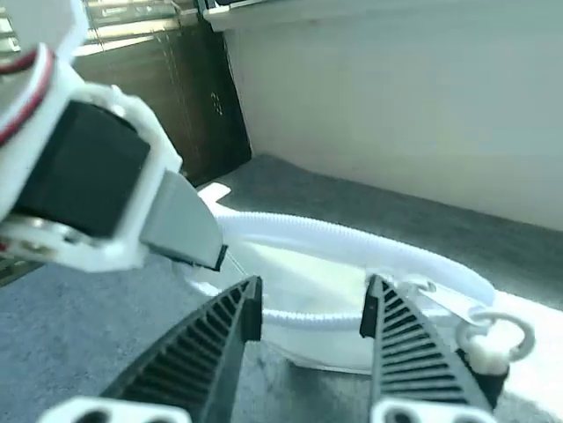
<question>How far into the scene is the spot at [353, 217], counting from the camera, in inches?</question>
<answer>Looks like 20.5 inches.</answer>
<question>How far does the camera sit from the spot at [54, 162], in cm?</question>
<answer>The camera is 9.5 centimeters from the spot at [54, 162].</answer>
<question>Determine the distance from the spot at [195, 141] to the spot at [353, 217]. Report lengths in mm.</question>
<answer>I'd say 340 millimeters.</answer>
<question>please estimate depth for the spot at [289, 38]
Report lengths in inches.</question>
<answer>The camera is 21.9 inches from the spot at [289, 38].</answer>
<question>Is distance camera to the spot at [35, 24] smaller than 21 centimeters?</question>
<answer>yes</answer>
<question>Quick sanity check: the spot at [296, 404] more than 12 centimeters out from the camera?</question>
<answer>yes</answer>
